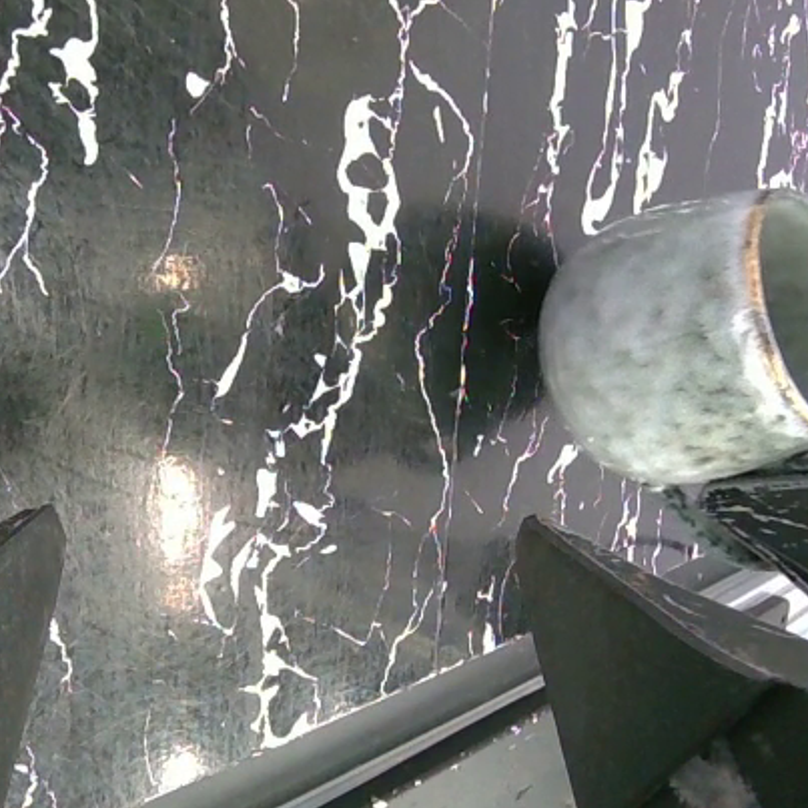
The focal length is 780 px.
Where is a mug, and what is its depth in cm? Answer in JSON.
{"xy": [708, 337], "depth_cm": 22.7}
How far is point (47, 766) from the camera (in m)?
0.201
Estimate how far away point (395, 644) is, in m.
0.283
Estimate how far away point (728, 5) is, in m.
0.353
